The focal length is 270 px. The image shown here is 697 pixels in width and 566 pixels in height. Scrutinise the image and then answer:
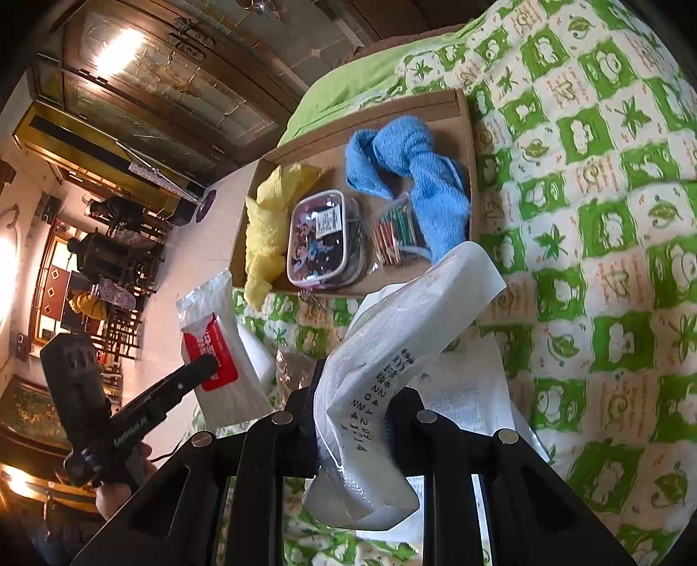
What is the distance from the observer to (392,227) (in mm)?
253

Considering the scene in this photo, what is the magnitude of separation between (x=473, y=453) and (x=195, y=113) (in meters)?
1.990

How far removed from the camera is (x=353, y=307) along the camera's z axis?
0.282 metres

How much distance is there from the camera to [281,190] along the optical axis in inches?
11.71

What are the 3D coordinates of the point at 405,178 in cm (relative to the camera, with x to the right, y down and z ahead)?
(5.6, -12.9, 27.0)

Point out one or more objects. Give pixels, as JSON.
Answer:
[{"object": "white plastic pouch", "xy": [392, 340]}]

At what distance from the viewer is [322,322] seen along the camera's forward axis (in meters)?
0.302

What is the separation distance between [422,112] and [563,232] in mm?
213

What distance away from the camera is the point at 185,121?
1284 millimetres

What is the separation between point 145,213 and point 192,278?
49.54 inches

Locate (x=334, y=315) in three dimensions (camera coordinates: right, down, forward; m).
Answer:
(-0.022, 0.019, 0.294)

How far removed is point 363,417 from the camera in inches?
3.09

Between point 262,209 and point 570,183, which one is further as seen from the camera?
point 262,209

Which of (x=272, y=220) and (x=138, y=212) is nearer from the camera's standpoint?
(x=272, y=220)

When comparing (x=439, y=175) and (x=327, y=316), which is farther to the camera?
(x=327, y=316)

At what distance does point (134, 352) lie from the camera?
2532 millimetres

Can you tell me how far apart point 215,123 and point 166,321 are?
174.3 cm

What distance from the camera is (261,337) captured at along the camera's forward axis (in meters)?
0.350
